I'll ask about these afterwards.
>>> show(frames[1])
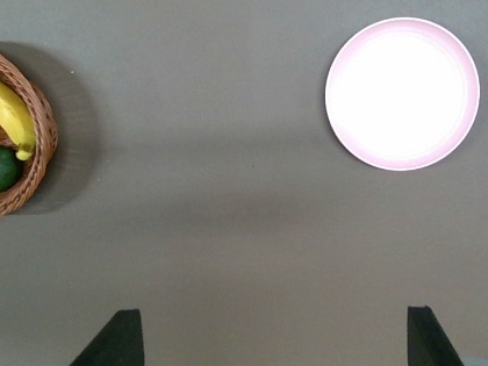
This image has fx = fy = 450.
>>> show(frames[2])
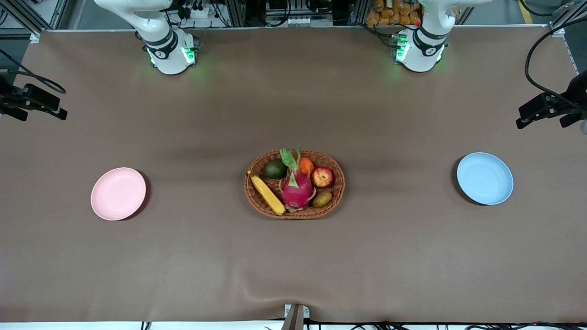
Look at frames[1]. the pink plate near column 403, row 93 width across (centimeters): 19.8
